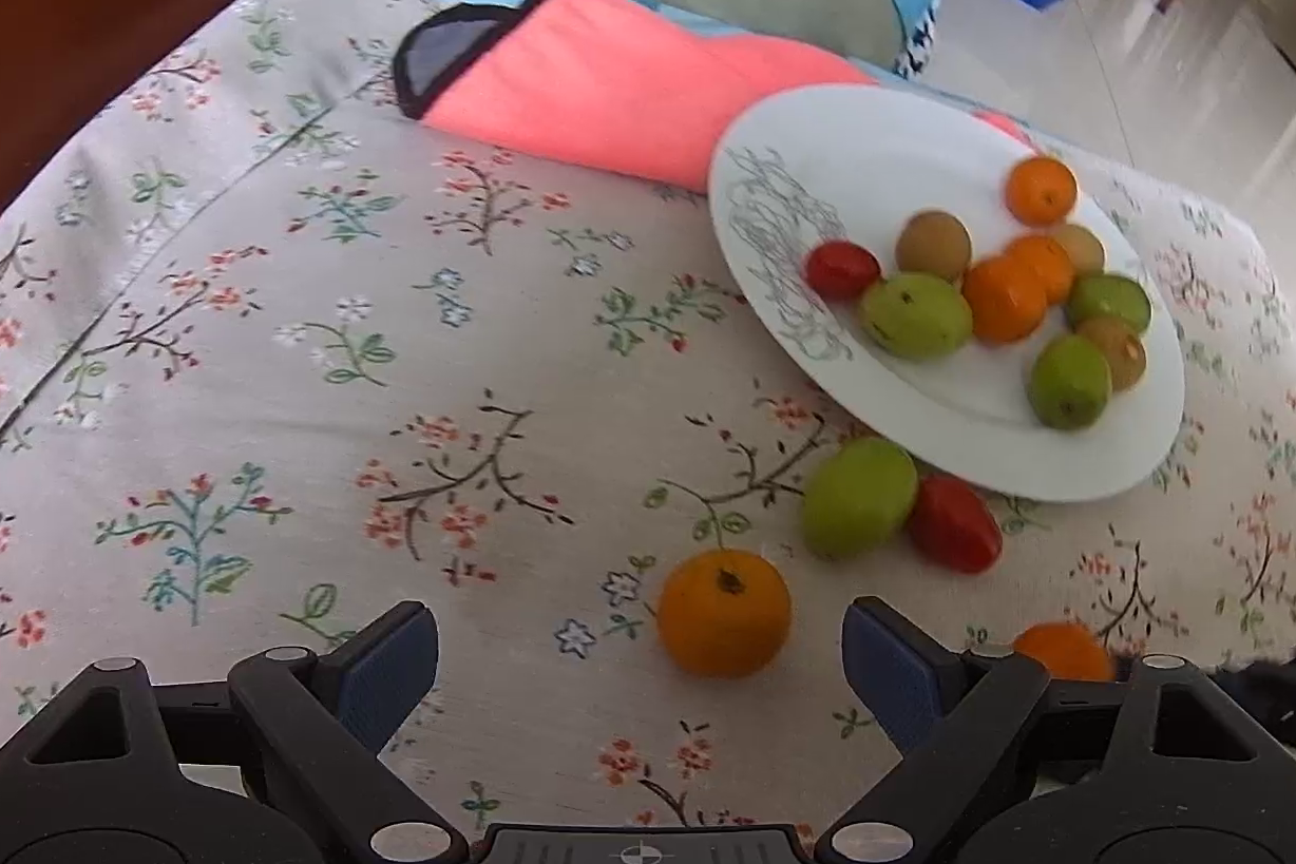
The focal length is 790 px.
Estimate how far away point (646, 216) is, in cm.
27.9
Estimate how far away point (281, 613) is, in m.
0.176
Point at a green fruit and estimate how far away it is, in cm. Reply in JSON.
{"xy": [862, 492], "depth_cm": 19.7}
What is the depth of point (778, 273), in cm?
24.5
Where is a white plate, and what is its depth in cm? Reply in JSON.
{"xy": [810, 168], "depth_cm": 28.8}
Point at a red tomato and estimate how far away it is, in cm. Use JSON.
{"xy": [950, 524], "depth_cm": 20.1}
